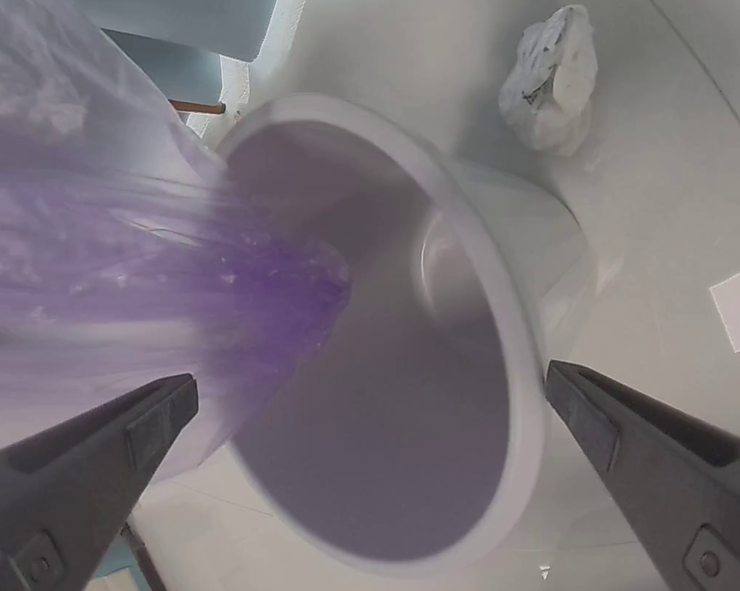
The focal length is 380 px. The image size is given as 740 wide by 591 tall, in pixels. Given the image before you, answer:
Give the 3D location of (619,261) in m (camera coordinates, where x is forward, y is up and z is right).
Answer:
(0.275, 0.019, 0.201)

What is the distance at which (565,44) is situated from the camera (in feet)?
0.619

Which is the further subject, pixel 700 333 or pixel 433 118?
pixel 433 118

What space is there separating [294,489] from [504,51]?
0.380 m

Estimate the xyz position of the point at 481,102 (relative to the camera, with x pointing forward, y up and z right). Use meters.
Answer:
(0.316, 0.177, 0.106)

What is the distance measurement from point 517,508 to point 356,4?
0.506 m

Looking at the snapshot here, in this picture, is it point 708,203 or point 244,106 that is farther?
point 244,106

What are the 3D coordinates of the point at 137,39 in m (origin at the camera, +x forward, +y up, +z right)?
(0.447, 0.376, -0.373)

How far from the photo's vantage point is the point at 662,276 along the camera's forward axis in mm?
255

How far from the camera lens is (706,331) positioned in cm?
24.0

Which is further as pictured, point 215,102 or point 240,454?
point 215,102

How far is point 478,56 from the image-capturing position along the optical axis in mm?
305

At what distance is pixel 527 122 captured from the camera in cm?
25.5

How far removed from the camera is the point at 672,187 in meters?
0.233

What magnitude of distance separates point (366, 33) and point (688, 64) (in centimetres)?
34.7

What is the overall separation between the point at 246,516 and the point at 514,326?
0.987 m

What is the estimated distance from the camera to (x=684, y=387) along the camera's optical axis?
26.0cm

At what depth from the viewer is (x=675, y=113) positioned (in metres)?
0.215

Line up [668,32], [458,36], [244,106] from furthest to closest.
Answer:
[244,106], [458,36], [668,32]

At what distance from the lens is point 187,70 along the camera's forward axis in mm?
525

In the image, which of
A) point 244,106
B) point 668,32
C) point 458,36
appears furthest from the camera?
point 244,106

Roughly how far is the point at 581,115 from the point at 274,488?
1.113ft

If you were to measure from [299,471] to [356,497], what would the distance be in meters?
0.040
